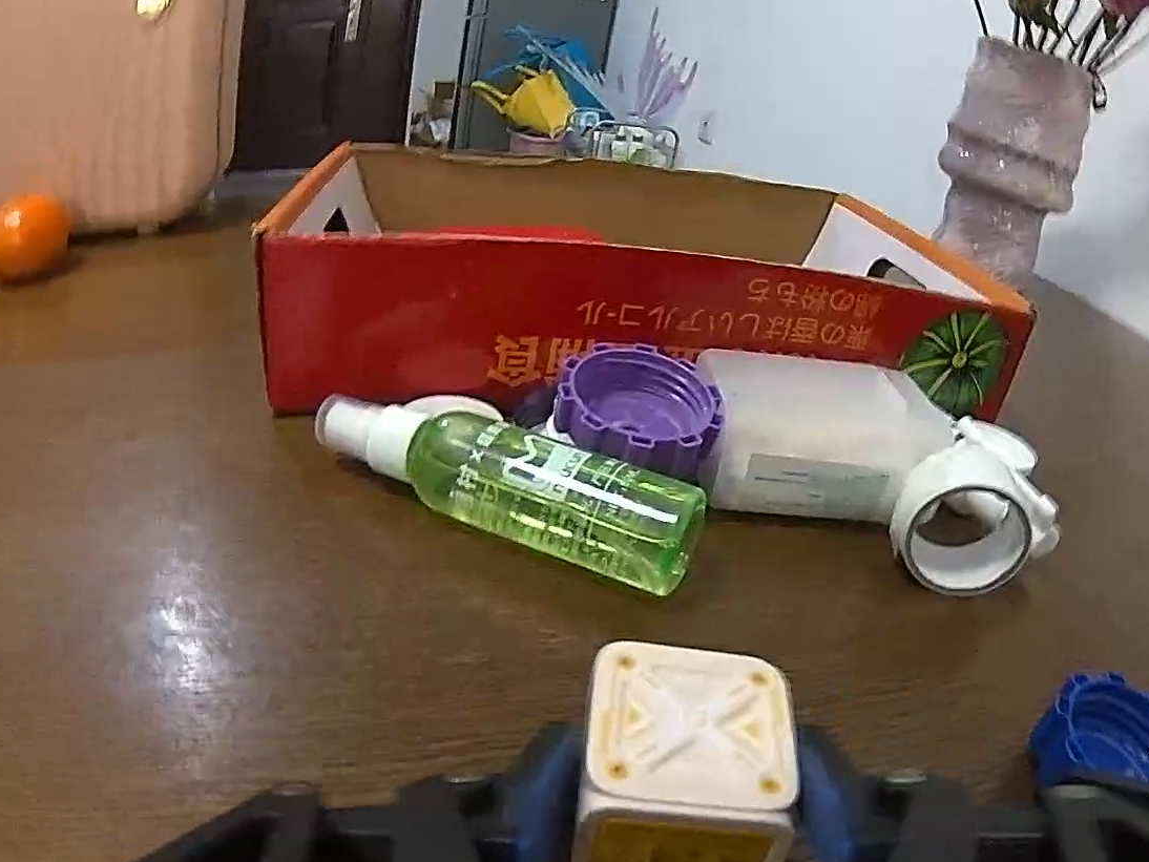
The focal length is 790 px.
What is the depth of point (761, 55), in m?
1.521
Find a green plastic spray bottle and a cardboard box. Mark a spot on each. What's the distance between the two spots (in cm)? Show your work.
Green plastic spray bottle: pixel (601, 513), depth: about 20.9 cm
Cardboard box: pixel (391, 295), depth: about 25.0 cm
Difference across the image: about 11.2 cm
Depth difference = 25.0 - 20.9 = 4.1 cm
Distance = sqrt(difference across the image^2 + depth difference^2) = sqrt(11.2^2 + 4.1^2) = 11.9 cm
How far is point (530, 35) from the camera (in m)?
2.438
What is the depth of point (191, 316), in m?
0.329
